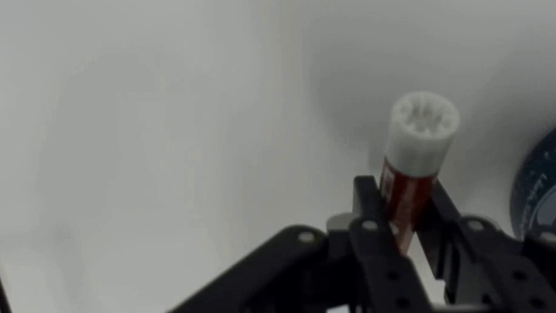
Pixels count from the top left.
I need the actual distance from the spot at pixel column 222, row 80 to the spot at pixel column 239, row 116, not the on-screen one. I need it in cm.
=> Roughly 1.7 cm.
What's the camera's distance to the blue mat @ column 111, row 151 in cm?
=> Blue mat not found.
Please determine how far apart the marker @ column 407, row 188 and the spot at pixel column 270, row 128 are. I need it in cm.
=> Roughly 8.1 cm.
